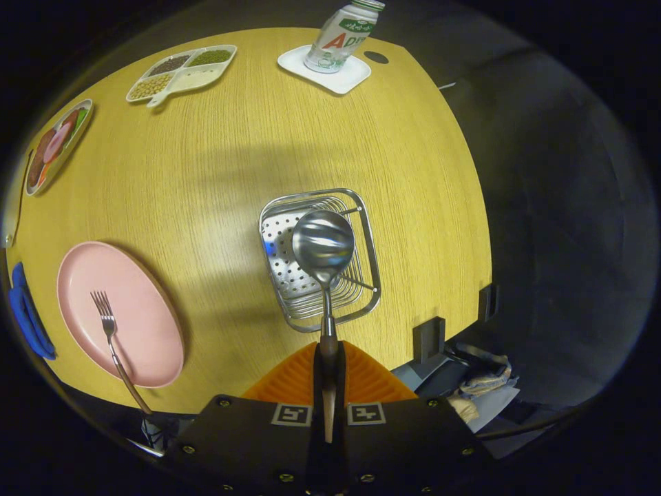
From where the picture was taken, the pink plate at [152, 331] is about 182 millimetres away.
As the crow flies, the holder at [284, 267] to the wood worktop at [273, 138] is 179 millimetres.
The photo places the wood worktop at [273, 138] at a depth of 239 millimetres.
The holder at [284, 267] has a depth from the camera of 234 millimetres.
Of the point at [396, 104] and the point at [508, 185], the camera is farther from the point at [508, 185].
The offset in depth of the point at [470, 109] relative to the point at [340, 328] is 151 millimetres.
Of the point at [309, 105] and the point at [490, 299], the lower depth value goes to the point at [309, 105].
